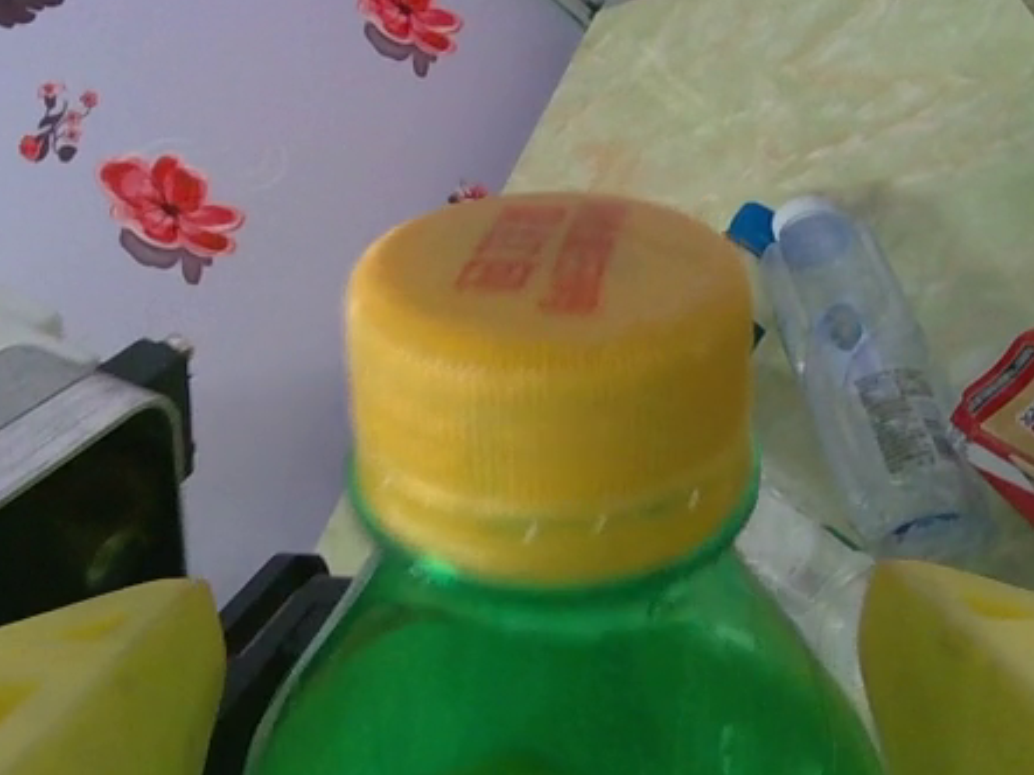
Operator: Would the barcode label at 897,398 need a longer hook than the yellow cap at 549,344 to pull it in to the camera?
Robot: yes
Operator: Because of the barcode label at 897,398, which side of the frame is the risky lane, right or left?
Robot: right
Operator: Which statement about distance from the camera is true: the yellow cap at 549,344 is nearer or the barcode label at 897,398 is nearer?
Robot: the yellow cap is nearer
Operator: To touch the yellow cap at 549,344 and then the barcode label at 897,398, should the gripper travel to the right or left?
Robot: right
